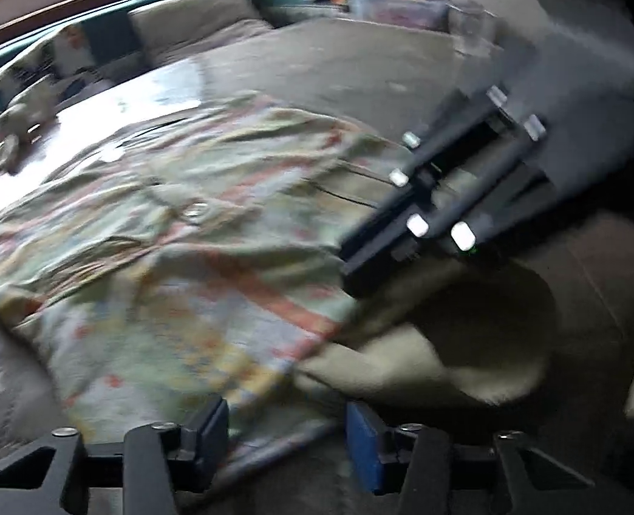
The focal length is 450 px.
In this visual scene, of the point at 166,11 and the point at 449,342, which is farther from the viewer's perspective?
the point at 166,11

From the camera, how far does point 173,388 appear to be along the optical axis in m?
0.181

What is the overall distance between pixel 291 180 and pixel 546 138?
0.680 ft

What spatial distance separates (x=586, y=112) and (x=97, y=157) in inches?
16.08

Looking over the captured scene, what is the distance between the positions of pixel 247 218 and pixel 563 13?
203 mm

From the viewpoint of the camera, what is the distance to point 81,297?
0.698 ft

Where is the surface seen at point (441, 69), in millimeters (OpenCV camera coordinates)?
(165, -250, 547)

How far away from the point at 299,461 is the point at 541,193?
0.132 meters

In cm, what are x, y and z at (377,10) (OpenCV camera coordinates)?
(25.4, -100.4, 162.3)

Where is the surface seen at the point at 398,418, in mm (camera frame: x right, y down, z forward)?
(33, 64, 170)

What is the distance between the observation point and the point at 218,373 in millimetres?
186

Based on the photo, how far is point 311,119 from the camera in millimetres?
401

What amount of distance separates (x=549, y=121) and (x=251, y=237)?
0.165 meters

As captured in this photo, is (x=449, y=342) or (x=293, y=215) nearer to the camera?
(x=449, y=342)

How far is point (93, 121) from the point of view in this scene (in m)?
0.489

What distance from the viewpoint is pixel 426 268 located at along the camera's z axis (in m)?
0.189

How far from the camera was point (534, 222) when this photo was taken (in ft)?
0.447

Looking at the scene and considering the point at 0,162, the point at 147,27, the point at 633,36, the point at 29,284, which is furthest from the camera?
the point at 147,27

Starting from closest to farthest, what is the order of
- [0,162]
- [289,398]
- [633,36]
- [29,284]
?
1. [633,36]
2. [289,398]
3. [29,284]
4. [0,162]

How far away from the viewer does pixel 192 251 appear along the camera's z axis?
23.4 cm

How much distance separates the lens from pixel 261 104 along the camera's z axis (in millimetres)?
452

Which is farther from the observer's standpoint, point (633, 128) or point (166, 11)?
point (166, 11)

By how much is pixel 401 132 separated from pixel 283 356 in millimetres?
268
